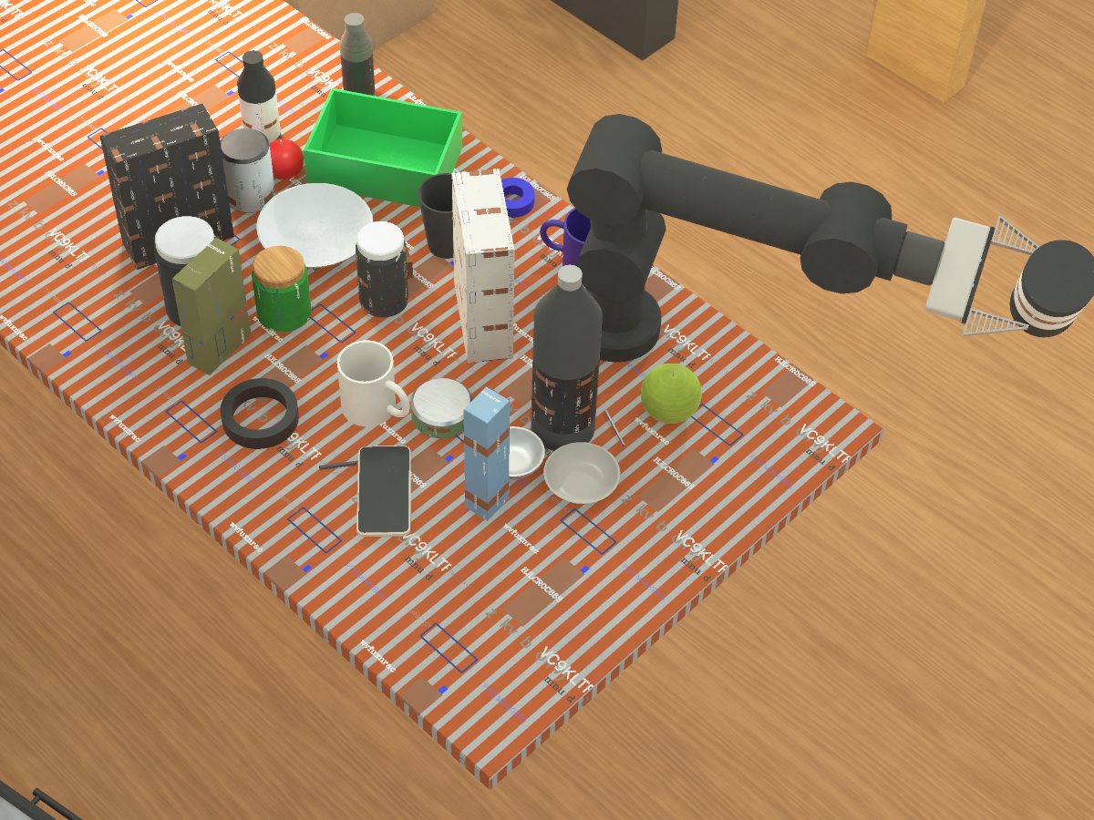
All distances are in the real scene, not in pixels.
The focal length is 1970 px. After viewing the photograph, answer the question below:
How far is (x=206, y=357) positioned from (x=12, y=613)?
104.8cm

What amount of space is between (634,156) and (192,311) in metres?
0.63

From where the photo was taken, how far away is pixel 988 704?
11.358 ft

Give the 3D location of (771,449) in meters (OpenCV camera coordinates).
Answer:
(0.307, 0.054, 2.691)

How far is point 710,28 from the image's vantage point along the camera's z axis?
4.57 meters

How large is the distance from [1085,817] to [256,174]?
1.75 m

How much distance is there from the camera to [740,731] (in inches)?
134.58

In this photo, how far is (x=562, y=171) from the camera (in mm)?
4264

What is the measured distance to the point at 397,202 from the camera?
9.732 ft

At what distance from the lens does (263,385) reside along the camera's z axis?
271.0 cm

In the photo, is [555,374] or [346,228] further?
[346,228]

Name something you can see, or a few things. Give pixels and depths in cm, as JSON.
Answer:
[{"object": "bowl", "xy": [582, 473], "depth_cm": 265.4}, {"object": "box", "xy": [487, 453], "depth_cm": 248.9}]

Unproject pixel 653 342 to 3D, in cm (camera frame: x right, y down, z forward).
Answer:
(15.0, -9.6, 278.4)

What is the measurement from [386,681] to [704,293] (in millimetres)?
1780

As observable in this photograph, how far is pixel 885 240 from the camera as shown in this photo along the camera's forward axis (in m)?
2.51

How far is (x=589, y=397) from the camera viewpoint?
260.9 centimetres

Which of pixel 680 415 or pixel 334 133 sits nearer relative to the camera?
pixel 680 415

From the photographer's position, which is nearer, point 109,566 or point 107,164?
point 107,164
